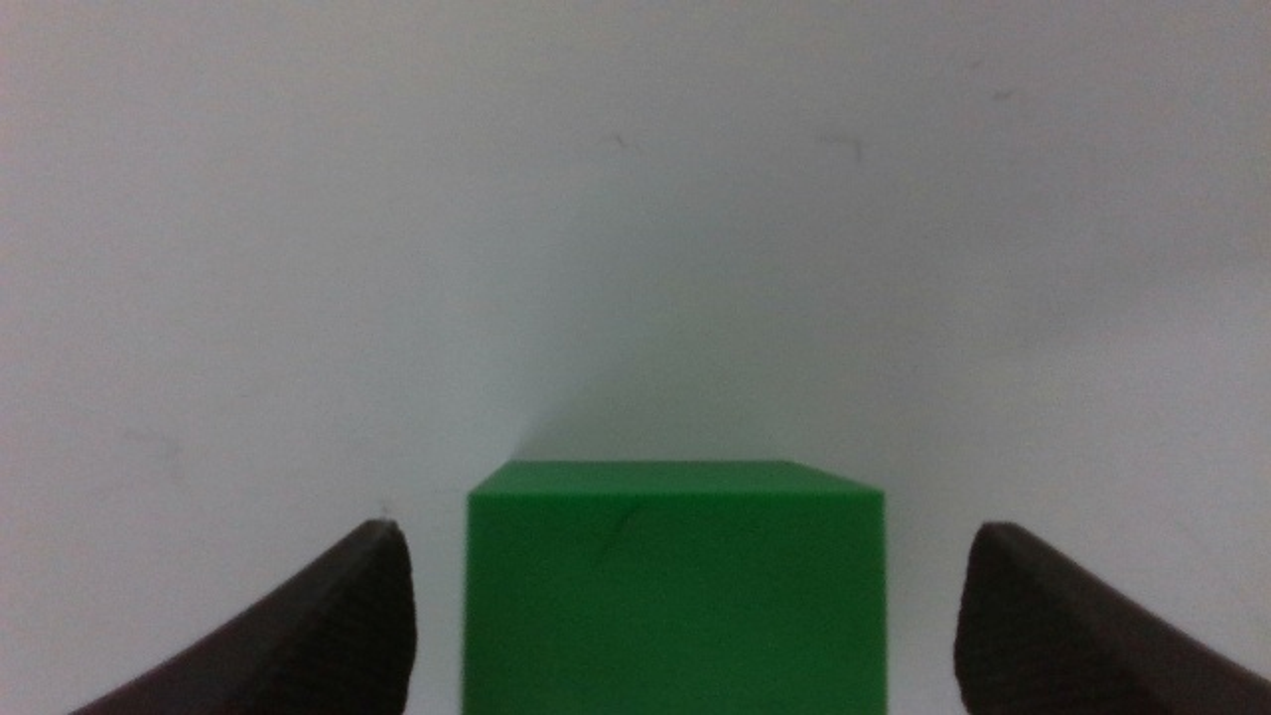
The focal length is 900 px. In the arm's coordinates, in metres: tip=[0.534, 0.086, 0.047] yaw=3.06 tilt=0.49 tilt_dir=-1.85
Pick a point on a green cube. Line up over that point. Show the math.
Green cube: pixel (676, 584)
Going straight down, the gripper lands at: (677, 604)
Error right in the picture ≈ -0.002 m
Error up in the picture ≈ 0.004 m
Picture right, in the arm's axes = (cos(yaw), sin(yaw)) = (cos(3.06), sin(3.06)) = (-0.997, 0.082)
Picture up, in the arm's axes = (-sin(yaw), cos(yaw)) = (-0.082, -0.997)
Move = error right × picture right + error up × picture up = -0.002 × (-0.997, 0.082) + 0.004 × (-0.082, -0.997) = (0.002, -0.004) m
Goal = tip + move = (0.534, 0.086) + (0.002, -0.004) = (0.536, 0.082) m
Length of the move = √(0.002² + (-0.004)²) = 0.004 m
Lined up to begin with (within 0.02 m)? 0.004 < 0.02, so yes
